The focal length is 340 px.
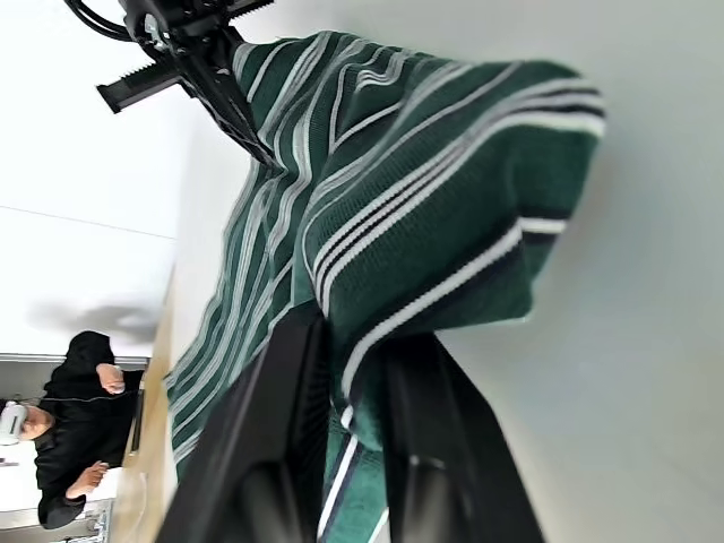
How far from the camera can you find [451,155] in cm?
7.0

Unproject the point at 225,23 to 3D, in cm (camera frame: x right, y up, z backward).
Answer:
(-8.6, 16.7, -21.4)

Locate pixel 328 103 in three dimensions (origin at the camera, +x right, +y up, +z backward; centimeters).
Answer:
(-1.7, 8.8, -16.2)

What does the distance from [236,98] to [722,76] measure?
216 mm

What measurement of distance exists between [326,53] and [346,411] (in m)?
0.184

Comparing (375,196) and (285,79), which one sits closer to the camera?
(375,196)

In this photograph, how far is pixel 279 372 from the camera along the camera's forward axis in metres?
0.061

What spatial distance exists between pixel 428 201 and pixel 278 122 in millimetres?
157

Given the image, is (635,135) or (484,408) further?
(635,135)

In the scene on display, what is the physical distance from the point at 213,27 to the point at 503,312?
0.248 meters

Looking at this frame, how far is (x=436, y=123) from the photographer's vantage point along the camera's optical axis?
7.9 cm

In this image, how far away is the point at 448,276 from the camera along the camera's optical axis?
0.214 feet

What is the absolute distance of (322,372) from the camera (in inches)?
2.67

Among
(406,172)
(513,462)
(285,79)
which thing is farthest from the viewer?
(285,79)

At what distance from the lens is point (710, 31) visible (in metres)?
0.088

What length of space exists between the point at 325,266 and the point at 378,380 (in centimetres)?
2.8

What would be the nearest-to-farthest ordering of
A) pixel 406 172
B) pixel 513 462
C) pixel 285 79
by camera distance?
pixel 513 462 < pixel 406 172 < pixel 285 79

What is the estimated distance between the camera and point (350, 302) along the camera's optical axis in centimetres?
7.1

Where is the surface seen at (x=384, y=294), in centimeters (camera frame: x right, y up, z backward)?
(0.4, -0.1, -6.8)

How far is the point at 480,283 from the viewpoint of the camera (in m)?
0.065

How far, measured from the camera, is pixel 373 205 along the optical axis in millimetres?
76

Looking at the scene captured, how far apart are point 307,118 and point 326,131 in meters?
0.020

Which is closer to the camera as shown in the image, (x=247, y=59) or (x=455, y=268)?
(x=455, y=268)
